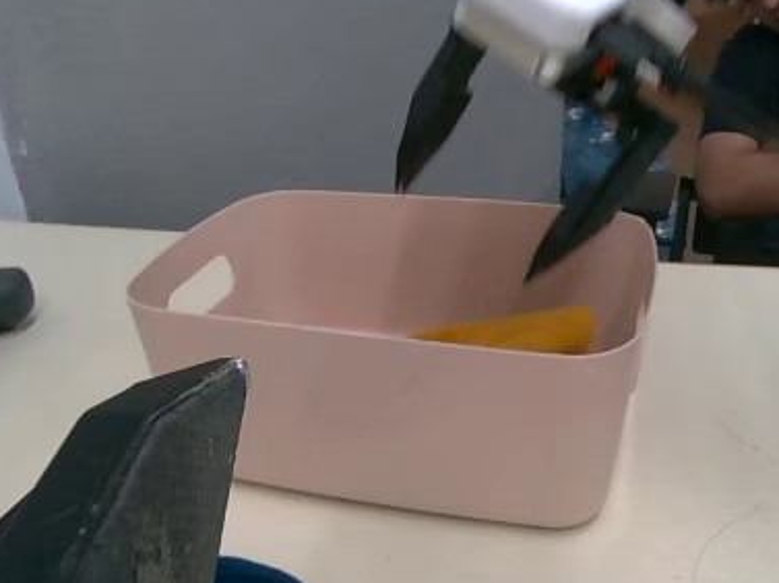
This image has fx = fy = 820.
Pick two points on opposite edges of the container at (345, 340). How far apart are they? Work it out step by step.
Actual span ≈ 21.1 cm
Opposite edges: (134, 313), (636, 378)
Apparent span = √((636 − 134)² + (378 − 313)²) = 506 px
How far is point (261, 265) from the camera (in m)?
0.48
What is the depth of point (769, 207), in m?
1.00
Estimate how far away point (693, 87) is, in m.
0.27
